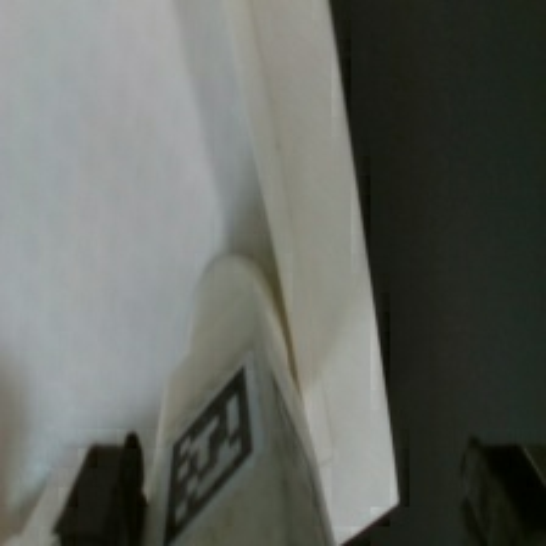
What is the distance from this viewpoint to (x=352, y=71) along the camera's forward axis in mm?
138

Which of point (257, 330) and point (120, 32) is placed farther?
point (120, 32)

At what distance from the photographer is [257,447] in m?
0.07

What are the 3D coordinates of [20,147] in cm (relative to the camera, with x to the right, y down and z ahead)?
(-8.4, -2.2, 12.6)

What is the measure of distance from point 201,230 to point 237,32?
47 millimetres

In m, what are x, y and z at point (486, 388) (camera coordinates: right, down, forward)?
(0.091, 0.030, 0.169)

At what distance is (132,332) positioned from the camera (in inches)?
5.55

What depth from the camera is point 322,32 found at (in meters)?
0.11

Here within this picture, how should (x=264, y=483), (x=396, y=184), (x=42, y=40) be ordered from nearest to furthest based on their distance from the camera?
(x=264, y=483) → (x=42, y=40) → (x=396, y=184)

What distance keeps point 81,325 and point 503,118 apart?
0.538 feet

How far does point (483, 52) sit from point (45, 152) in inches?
6.15

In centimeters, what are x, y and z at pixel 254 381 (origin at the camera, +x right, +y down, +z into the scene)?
(-0.5, 1.4, 8.6)

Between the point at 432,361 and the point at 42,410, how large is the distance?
153 mm

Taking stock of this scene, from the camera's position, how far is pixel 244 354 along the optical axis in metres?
0.09

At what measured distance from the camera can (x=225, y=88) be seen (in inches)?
5.14

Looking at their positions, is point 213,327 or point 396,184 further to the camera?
point 396,184

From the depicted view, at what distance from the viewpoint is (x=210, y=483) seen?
0.08 m

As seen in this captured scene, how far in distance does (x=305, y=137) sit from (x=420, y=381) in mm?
88

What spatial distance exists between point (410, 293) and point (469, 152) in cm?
3.8

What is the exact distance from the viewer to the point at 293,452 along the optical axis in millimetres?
78

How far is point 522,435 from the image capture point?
17.6 cm

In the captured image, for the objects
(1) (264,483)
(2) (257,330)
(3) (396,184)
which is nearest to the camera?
(1) (264,483)

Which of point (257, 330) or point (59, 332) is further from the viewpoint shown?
point (59, 332)
